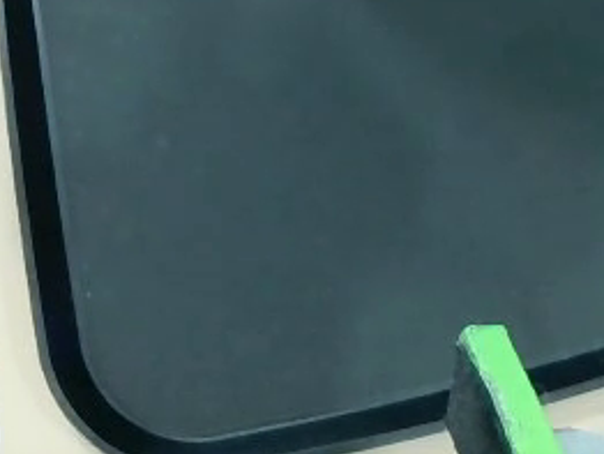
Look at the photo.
Prompt: Is point (568,26) more than 0.17 m from where the picture was taken?
Response: yes

Prompt: Check: point (441,284) nearer than 0.4 m to camera?
Response: yes

Prompt: Depth reading at point (227,240)?
Response: Roughly 0.328 m from the viewpoint.

Prompt: Tell me the distance between point (568,26) and point (450,233).
Response: My estimate is 0.107 m.

Prompt: Point (254,261): less than 0.2 m from camera?
Response: no

Prompt: What's the distance from my viewpoint to point (236,261)?
Response: I'd estimate 0.327 m.

Prompt: What depth would a depth sensor at the camera report for point (450,233)?
Response: I'd estimate 0.330 m.

Prompt: Give the depth of point (397,344) relative to the camera.
Response: 0.323 m or so.

